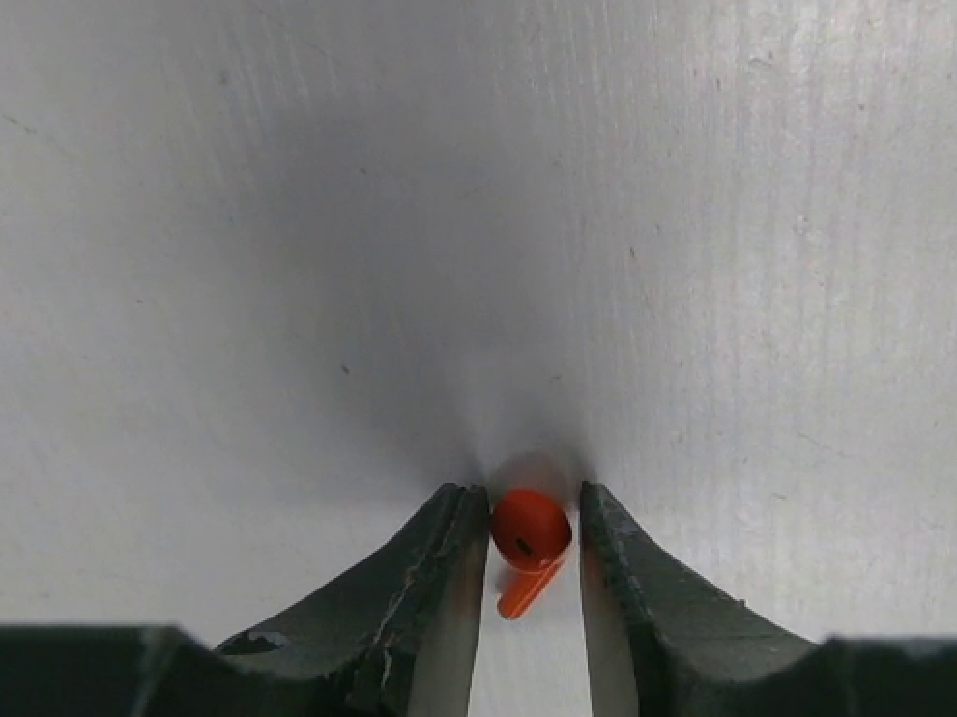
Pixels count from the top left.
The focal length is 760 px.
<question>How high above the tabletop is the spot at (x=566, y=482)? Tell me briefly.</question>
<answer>The spot at (x=566, y=482) is 0.0 centimetres above the tabletop.</answer>
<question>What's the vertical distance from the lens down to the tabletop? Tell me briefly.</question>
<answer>The lens's height over the tabletop is 12.2 centimetres.</answer>
